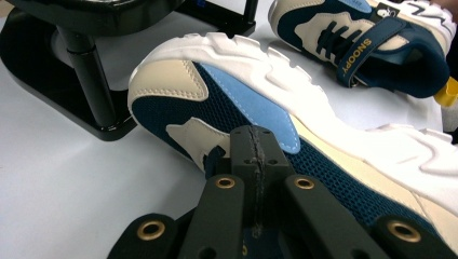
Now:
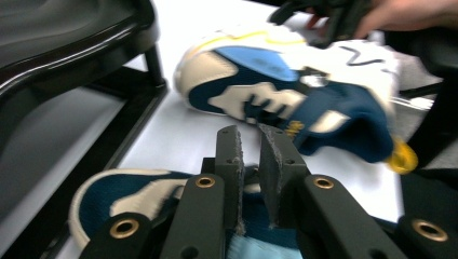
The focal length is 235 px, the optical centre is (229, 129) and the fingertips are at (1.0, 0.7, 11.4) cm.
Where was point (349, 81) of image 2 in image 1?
[414, 21]
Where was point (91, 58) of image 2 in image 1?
out of view
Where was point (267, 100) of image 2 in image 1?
[345, 27]
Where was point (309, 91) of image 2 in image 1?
[382, 19]
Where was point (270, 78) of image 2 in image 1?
[351, 8]
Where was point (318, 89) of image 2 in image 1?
[390, 17]
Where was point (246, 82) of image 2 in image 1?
[331, 11]
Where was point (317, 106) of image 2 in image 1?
[387, 29]
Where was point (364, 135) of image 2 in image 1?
[418, 70]
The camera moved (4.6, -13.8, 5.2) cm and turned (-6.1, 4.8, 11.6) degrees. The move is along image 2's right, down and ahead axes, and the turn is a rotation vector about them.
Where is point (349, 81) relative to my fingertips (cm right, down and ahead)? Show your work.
Match in image 1: (414, 21)
Lens distortion: small
Without the rotation = (414, 21) rotated by (6.1, -4.8, -11.6) degrees = (367, -38)
Shift in y = -38 - 81 = -119 px
Pixels from centre = -38 - 129 = -167 px
Depth = (focal length * move down - pixels from centre * move ahead) / shift = (235 * (-13.8) - (-167) * 5.2) / (-119) = (-3243 - (-868.4)) / (-119) = -2374.6 / (-119) = 20.0 cm
Right of the camera = (x - centre x) * depth / focal length = (349 - 229) * 20.0 / 235 = 10.2 cm
Down from the camera = (y - centre y) * depth / focal length = (81 - 129) * 20.0 / 235 = -4.1 cm
From the fingertips = (right, down, depth) - fingertips = (10.2, -4.1, 20.0) - (1.0, 0.7, 11.4) = (9.2, -4.8, 8.6) cm
Is that point where the fingertips would close? no
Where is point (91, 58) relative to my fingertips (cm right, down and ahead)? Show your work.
Match in image 1: out of view, so can't triangulate
Estimated depth ~ 14.4 cm
Right of the camera = (x - centre x) * depth / focal length = (91 - 229) * 14.4 / 235 = -8.5 cm
Down from the camera = (y - centre y) * depth / focal length = (58 - 129) * 14.4 / 235 = -4.4 cm
From the fingertips = (right, down, depth) - fingertips = (-8.5, -4.4, 14.4) - (1.0, 0.7, 11.4) = (-9.5, -5.1, 3.0) cm
Is that point where the fingertips would close? no
